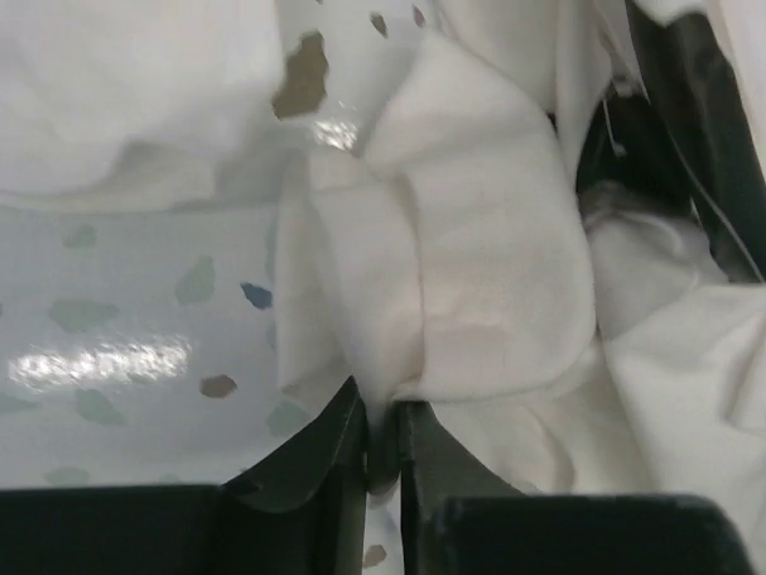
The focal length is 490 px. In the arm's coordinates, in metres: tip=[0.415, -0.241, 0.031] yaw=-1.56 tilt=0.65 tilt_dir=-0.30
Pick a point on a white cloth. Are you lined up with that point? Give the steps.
White cloth: pixel (133, 100)
Where the gripper would land if it went straight down: (384, 388)
Offset right in the picture ≈ -0.060 m
Offset up in the picture ≈ 0.078 m
Picture right, in the arm's axes = (cos(yaw), sin(yaw)) = (cos(-1.56), sin(-1.56)) = (0.011, -1.000)
Picture up, in the arm's axes = (-sin(yaw), cos(yaw)) = (1.000, 0.011)
Move = offset right · picture right + offset up · picture up = -0.060 · (0.011, -1.000) + 0.078 · (1.000, 0.011) = (0.077, 0.061) m
New position = tip + move = (0.415, -0.241) + (0.077, 0.061) = (0.492, -0.180) m
Distance to move = √(0.077² + 0.061²) = 0.098 m
Lined up (within 0.02 m)? 0.098 ≥ 0.02, so no
